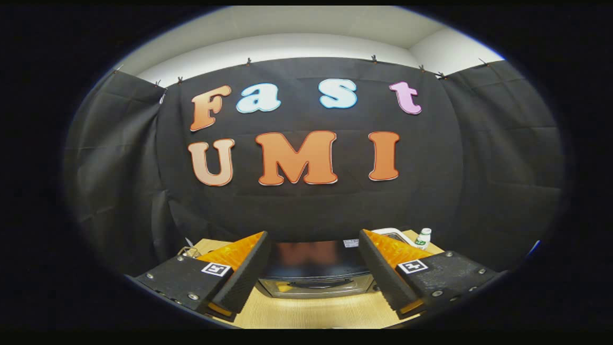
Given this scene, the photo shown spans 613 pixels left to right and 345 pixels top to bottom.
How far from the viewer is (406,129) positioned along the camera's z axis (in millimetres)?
744

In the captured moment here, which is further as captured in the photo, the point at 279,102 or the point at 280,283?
the point at 279,102

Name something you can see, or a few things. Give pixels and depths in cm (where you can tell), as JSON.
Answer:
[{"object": "toaster oven", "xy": [314, 272], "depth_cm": 39.0}, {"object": "green label", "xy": [423, 238]}, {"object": "light wooden table", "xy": [314, 312]}]

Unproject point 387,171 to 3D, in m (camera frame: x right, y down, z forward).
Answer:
(0.387, -0.007, 0.767)

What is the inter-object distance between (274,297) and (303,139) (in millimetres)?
723

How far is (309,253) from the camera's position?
494 mm

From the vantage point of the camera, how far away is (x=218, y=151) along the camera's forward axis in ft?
2.545

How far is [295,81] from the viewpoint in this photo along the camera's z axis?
72.9 cm

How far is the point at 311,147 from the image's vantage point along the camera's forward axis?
2.487 ft

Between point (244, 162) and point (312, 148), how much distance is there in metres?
0.326

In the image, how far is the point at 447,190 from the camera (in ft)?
2.515

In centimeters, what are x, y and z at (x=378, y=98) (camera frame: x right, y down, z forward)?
(35.2, -42.3, 73.2)

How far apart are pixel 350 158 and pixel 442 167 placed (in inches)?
22.18

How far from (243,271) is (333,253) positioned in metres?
0.469

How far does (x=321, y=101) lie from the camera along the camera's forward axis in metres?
0.738

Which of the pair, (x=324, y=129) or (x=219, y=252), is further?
(x=324, y=129)

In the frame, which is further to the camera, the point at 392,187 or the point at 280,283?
the point at 392,187

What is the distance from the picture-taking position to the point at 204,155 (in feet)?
2.563
